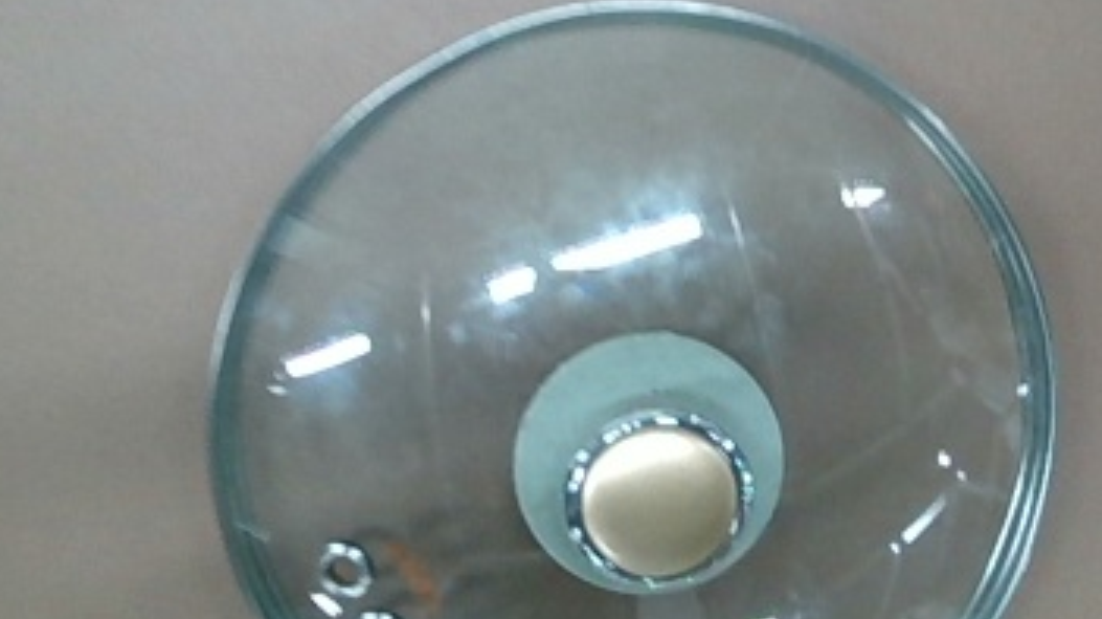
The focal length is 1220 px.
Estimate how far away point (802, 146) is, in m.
0.34
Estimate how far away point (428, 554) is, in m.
0.34
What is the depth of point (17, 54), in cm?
31.8
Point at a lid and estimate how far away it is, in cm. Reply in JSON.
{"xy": [635, 356], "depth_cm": 28.6}
